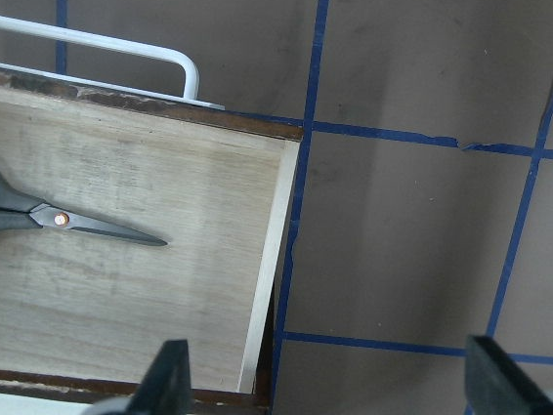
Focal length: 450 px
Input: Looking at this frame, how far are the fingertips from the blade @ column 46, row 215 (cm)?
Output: Approximately 26.8cm.
